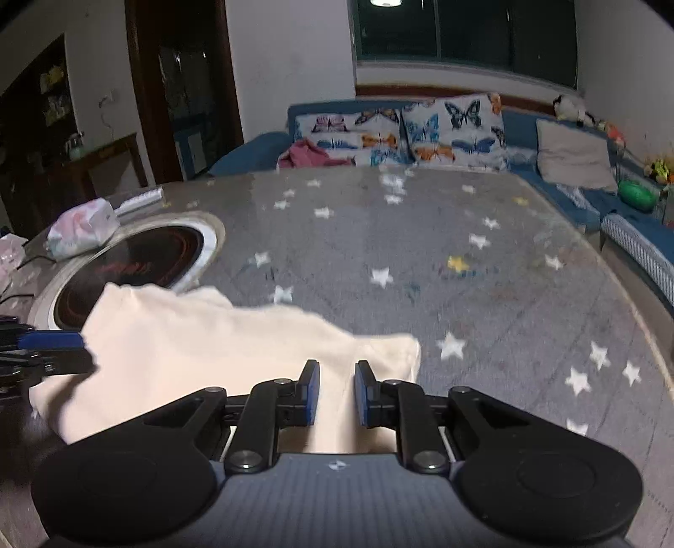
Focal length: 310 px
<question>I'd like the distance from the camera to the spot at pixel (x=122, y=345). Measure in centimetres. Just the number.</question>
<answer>18.9</answer>
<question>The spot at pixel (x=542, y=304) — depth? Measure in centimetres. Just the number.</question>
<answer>22.3</answer>
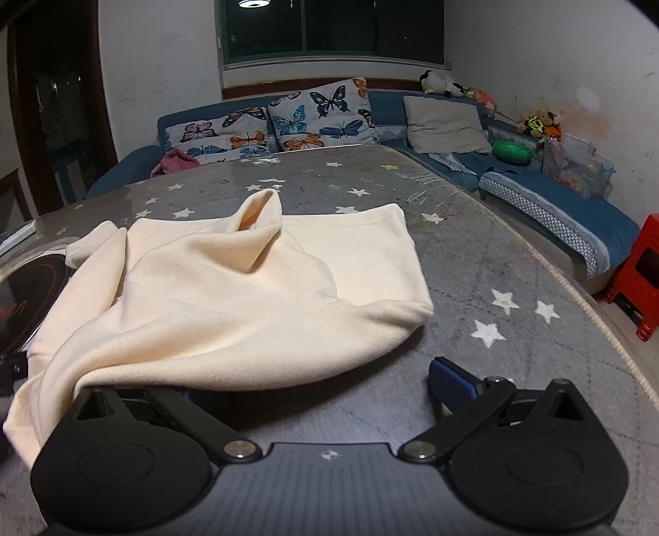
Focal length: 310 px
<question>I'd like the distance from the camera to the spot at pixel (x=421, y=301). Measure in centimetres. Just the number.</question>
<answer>17.2</answer>
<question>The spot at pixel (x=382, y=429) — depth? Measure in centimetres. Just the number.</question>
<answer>12.9</answer>
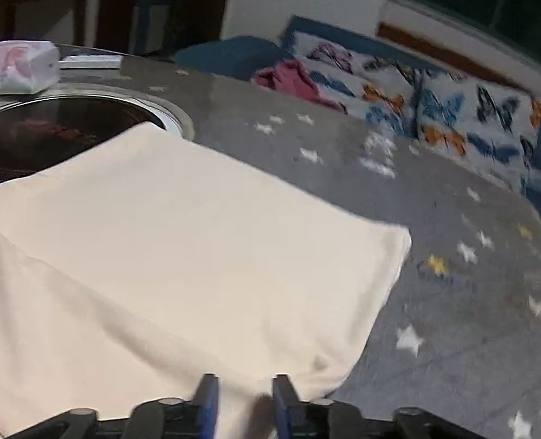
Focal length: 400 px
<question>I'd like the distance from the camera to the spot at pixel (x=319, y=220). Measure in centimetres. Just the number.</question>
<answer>31.5</answer>
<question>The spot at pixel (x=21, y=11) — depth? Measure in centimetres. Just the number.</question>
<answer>217.1</answer>
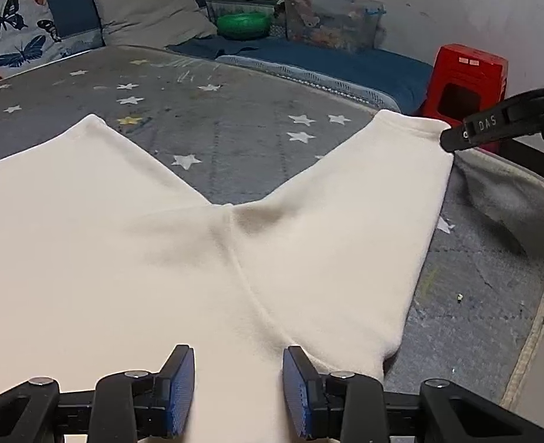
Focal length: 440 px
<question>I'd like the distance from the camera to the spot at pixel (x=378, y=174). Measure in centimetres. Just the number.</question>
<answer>27.9</answer>
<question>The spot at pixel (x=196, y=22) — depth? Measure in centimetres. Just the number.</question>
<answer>208.3</answer>
